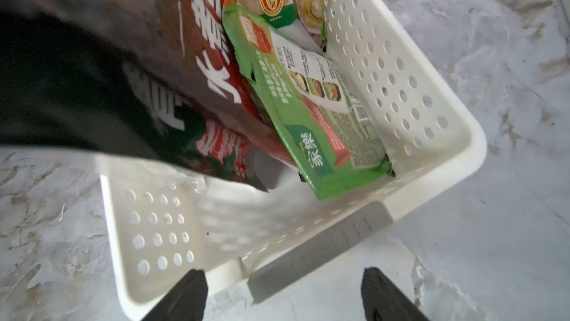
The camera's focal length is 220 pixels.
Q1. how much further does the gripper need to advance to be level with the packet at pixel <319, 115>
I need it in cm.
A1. 7.5 centimetres.

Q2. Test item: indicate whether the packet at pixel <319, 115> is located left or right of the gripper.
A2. Right.

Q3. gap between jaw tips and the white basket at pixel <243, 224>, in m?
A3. 0.114 metres.

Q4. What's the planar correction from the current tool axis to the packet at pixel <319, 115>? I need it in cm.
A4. 2.1 centimetres right, then 4.4 centimetres up.

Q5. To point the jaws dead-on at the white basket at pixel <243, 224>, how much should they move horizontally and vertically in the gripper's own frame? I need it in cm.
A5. 3.8 centimetres left, then 5.7 centimetres down.

